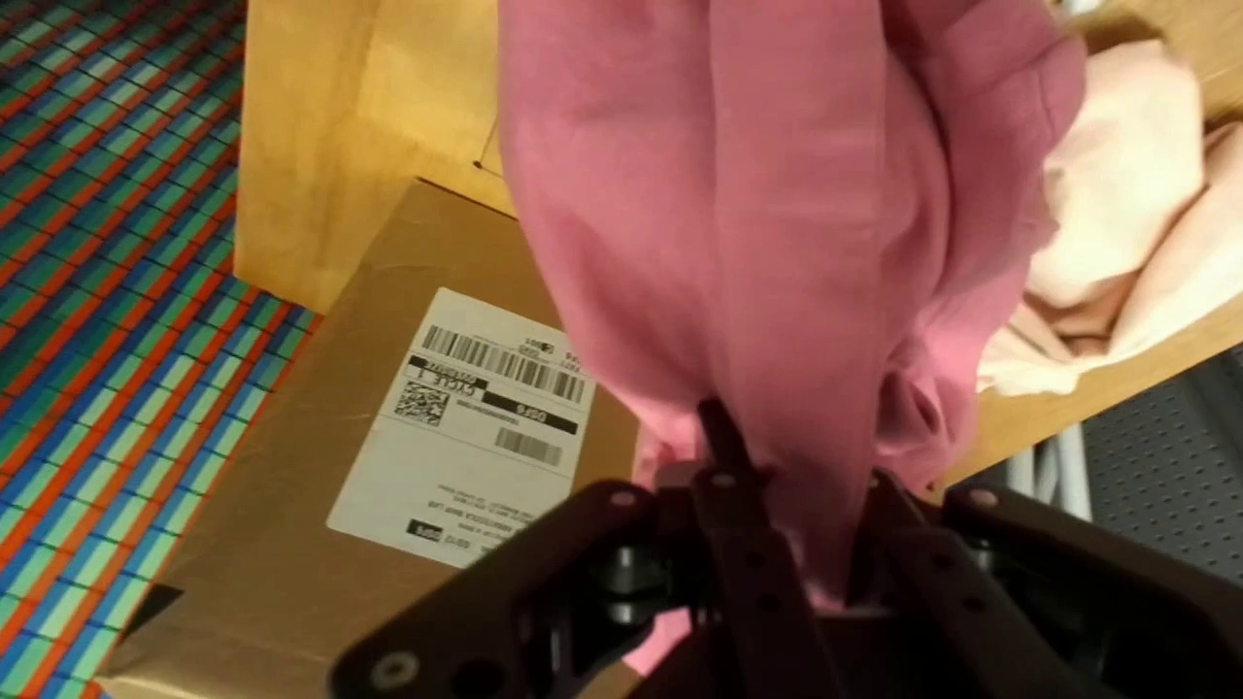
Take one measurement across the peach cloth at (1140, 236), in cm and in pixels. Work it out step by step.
Real size ≈ 13.8 cm
Endpoints: (1098, 366), (1194, 75)
Size in pixels = √((1194 − 1098)² + (366 − 75)²) = 306 px
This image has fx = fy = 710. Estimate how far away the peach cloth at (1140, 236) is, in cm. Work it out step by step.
Depth = focal length × real size / size in pixels = 710 × 13.8 / 306 = 32.0 cm
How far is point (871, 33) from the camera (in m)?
0.120
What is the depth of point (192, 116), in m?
0.958
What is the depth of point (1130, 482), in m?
1.029
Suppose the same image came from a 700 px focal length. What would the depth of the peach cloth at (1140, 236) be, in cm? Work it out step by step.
Depth = focal length × real size / size in pixels = 700 × 13.8 / 306 = 31.6 cm
